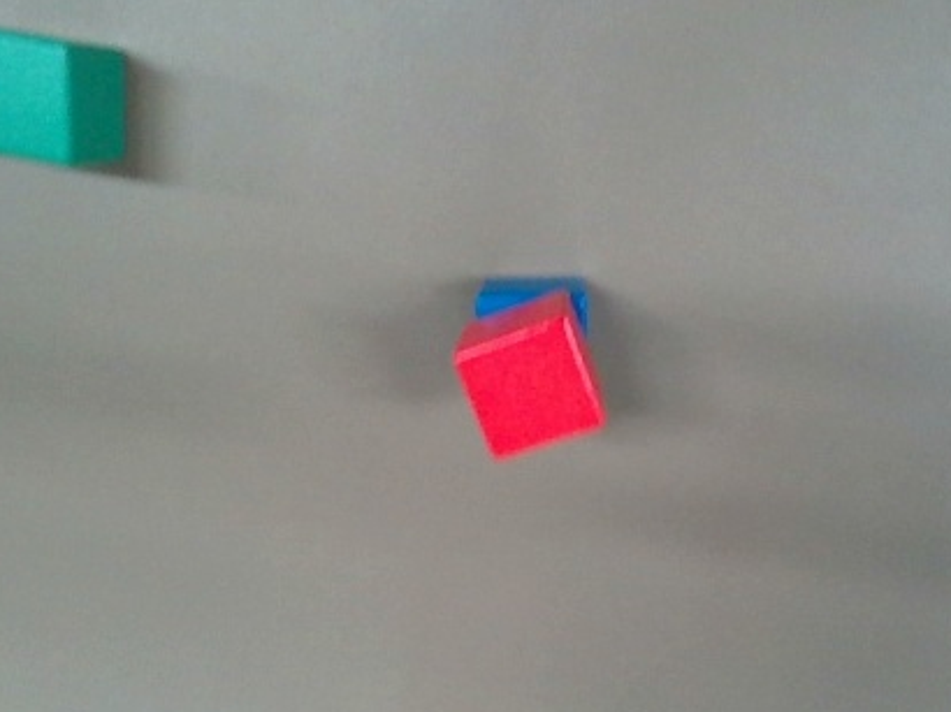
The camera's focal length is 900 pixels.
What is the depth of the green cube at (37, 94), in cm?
35.9
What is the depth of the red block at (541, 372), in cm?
36.7
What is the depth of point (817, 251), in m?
0.427
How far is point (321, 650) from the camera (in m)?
0.518
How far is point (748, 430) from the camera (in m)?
0.461
